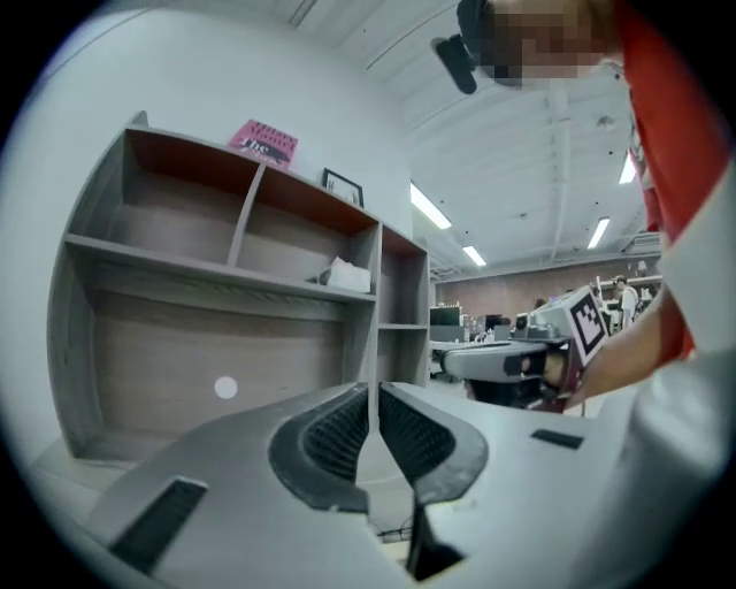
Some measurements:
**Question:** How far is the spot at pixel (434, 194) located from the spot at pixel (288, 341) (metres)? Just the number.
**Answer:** 2.667

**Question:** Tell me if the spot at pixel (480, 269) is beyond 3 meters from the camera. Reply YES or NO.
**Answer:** YES

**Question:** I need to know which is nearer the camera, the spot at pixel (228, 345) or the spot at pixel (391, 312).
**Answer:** spot at pixel (228, 345)

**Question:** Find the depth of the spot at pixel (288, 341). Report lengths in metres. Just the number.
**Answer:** 0.391

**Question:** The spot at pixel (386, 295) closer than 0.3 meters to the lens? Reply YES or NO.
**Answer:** NO

